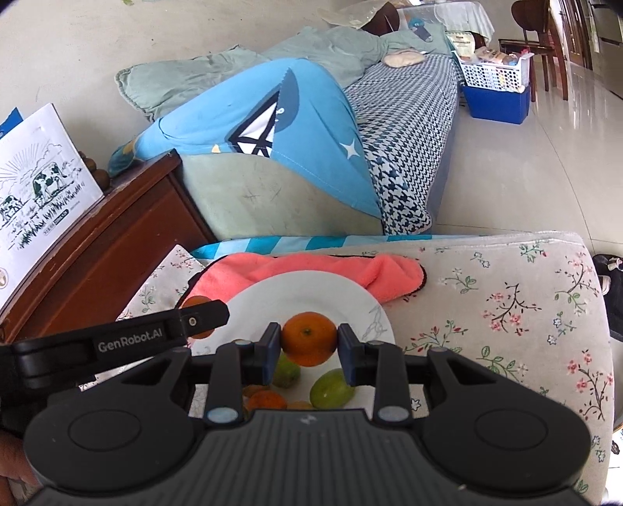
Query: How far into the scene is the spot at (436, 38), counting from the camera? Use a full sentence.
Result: By my estimate, the spot at (436, 38) is 113.2 cm from the camera.
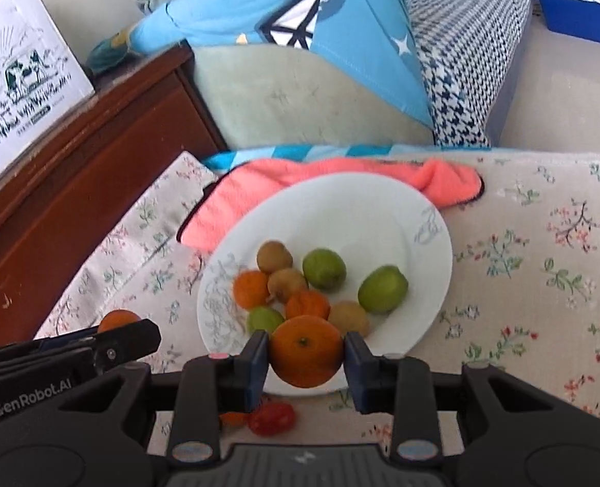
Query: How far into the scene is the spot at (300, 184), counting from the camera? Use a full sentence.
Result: By my estimate, the spot at (300, 184) is 35.8 cm from the camera.
